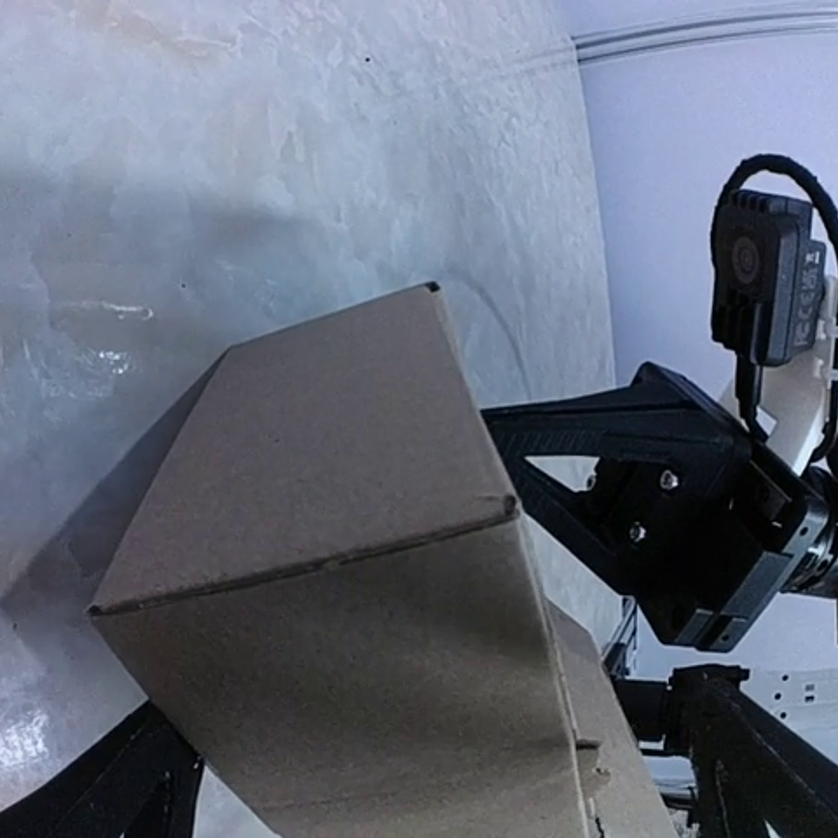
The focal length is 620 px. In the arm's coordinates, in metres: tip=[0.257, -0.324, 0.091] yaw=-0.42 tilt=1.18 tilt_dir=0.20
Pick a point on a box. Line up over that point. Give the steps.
Box: at (320, 597)
Going straight down, the gripper lands at: (441, 725)
Offset right in the picture ≈ -0.030 m
Offset up in the picture ≈ 0.028 m
Picture right, in the arm's axes = (cos(yaw), sin(yaw)) = (cos(-0.42), sin(-0.42)) = (0.913, -0.408)
Picture up, in the arm's axes = (-sin(yaw), cos(yaw)) = (0.408, 0.913)
Move = offset right × picture right + offset up × picture up = -0.030 × (0.913, -0.408) + 0.028 × (0.408, 0.913) = (-0.016, 0.038) m
Target = tip + move = (0.257, -0.324) + (-0.016, 0.038) = (0.241, -0.286) m
Length of the move = √((-0.016)² + 0.038²) = 0.041 m
Lined up before moving (within 0.02 m)? 0.041 ≥ 0.02, so no
